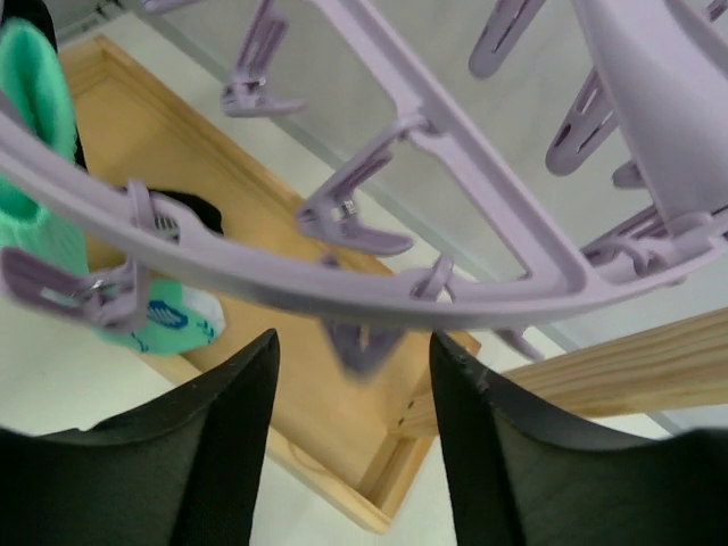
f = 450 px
**Question:** How far from point <155, 365> is point <348, 530>? Use cm. Just the number.
**Answer:** 25.3

**Question:** please estimate depth for point <155, 365>
Use cm. Just the number.
**Answer:** 42.0

**Question:** So how far is point <225, 387> from point <290, 251>? Use cm. Just the number.
**Answer:** 45.1

**Question:** Point <116, 431> and point <26, 157>: distance? Use cm. Just the number.
**Answer:** 6.6

**Question:** Please tell me the depth of point <173, 342> as seen from the camera. Use cm. Just the number.
**Answer:** 40.3

**Question:** Is it point <26, 157> or point <348, 530> that's farther from the camera?
**Answer:** point <348, 530>

